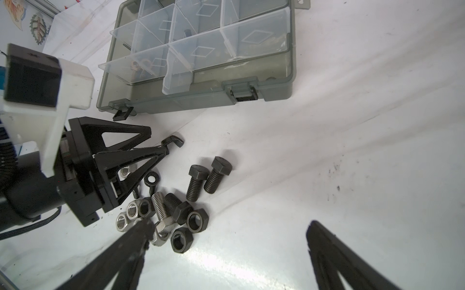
(1) Lateral offset direction of the grey organiser box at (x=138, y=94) relative to the TCP: left or right?
Solution: Left.
(2) How far is the black nut at (x=181, y=238) displaced sideways from the gripper fingers? [millimeters]
Solution: Left by 55 millimetres.
(3) How much further along its pointing direction must the tool tip go to reach the level of the black nut at (x=181, y=238)? [millimeters]
Solution: 69 millimetres.
(4) Estimate the vertical offset, in the gripper's own frame, from the end-effector axis to the black nut at (x=181, y=238). [millimeters]
Solution: Down by 111 millimetres.
(5) I'd like to know the vertical offset, gripper frame, from my fingers' line to the grey organiser box. [millimeters]
Solution: Up by 18 millimetres.
(6) How far to go forward till I'm level with the grey organiser box? [millimeters]
Solution: 244 millimetres.
